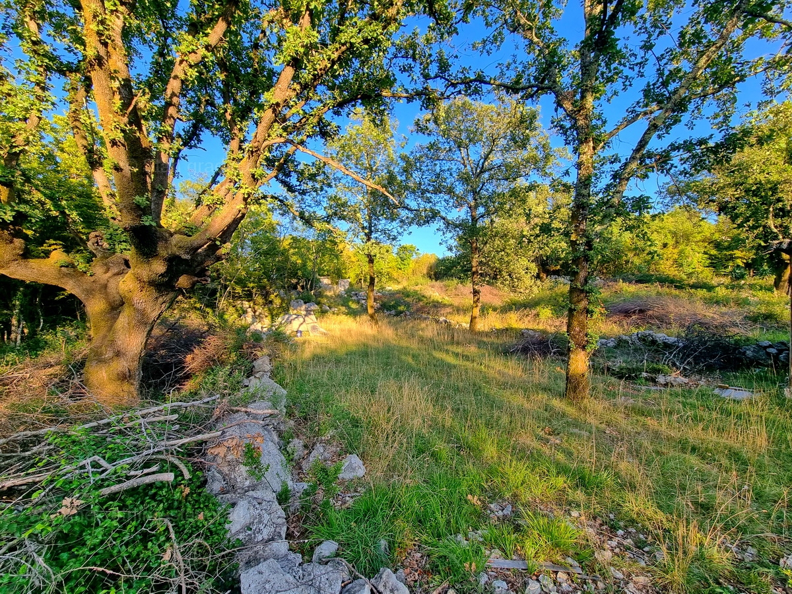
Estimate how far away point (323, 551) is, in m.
2.076
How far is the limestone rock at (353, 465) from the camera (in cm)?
310.5
